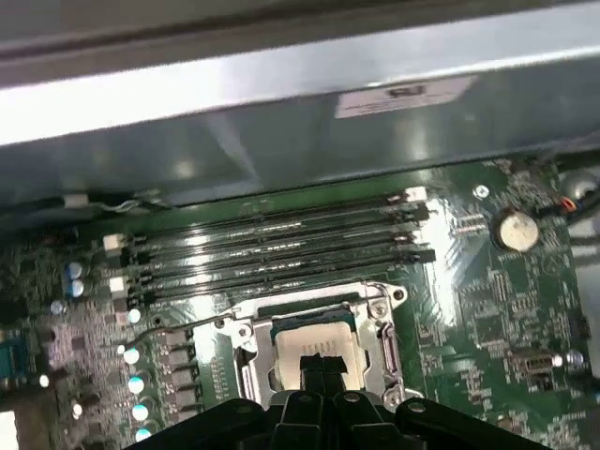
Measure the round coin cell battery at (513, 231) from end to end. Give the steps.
Actual size ≈ 2.3 cm
Edge pixels: (495, 231), (539, 231)
Apparent size = 539 - 495 = 44 px
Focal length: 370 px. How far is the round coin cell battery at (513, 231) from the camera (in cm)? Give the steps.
Distance = focal length · actual size / apparent size = 370 · 2.3 / 44 = 19.3 cm
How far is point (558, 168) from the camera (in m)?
0.213
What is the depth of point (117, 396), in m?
0.193
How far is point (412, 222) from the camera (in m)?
0.184
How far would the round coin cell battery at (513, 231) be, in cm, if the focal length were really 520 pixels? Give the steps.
Distance = focal length · actual size / apparent size = 520 · 2.3 / 44 = 27.2 cm
